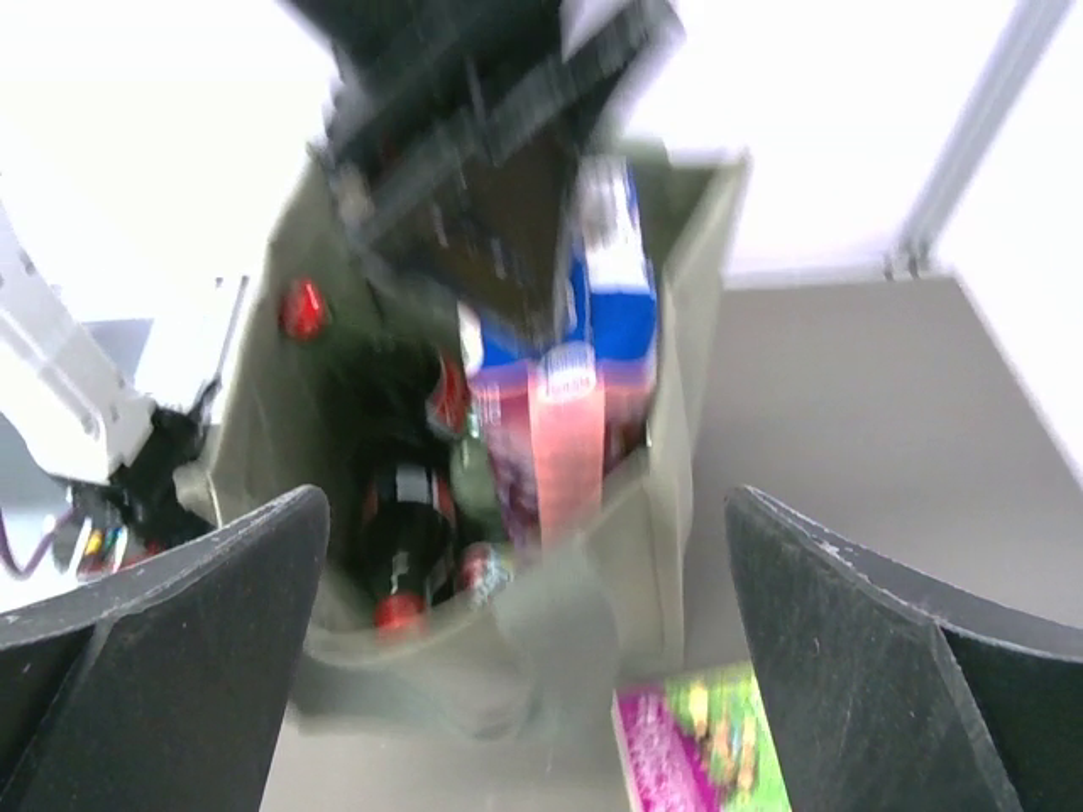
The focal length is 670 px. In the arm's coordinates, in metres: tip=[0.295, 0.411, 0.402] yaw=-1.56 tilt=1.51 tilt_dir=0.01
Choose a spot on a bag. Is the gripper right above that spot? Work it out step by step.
Bag: at (520, 663)
Spot straight below the gripper: (527, 711)
Offset right in the picture ≈ -0.004 m
Offset up in the picture ≈ 0.008 m
Picture right, in the arm's axes = (cos(yaw), sin(yaw)) = (cos(-1.56), sin(-1.56)) = (0.011, -1.000)
Picture up, in the arm's axes = (-sin(yaw), cos(yaw)) = (1.000, 0.011)
Move = offset right × picture right + offset up × picture up = -0.004 × (0.011, -1.000) + 0.008 × (1.000, 0.011) = (0.008, 0.004) m
New position = tip + move = (0.295, 0.411) + (0.008, 0.004) = (0.303, 0.415) m
Length of the move = √(0.008² + 0.004²) = 0.009 m
Lined up (within 0.02 m)? 0.009 < 0.02, so yes
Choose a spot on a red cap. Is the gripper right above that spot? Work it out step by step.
Red cap: at (302, 313)
Spot straight below the gripper: (527, 711)
Offset right in the picture ≈ -0.116 m
Offset up in the picture ≈ 0.169 m
Picture right, in the arm's axes = (cos(yaw), sin(yaw)) = (cos(-1.56), sin(-1.56)) = (0.011, -1.000)
Picture up, in the arm's axes = (-sin(yaw), cos(yaw)) = (1.000, 0.011)
Move = offset right × picture right + offset up × picture up = -0.116 × (0.011, -1.000) + 0.169 × (1.000, 0.011) = (0.168, 0.118) m
New position = tip + move = (0.295, 0.411) + (0.168, 0.118) = (0.463, 0.529) m
Length of the move = √(0.168² + 0.118²) = 0.205 m
Lined up (within 0.02 m)? 0.205 ≥ 0.02, so no
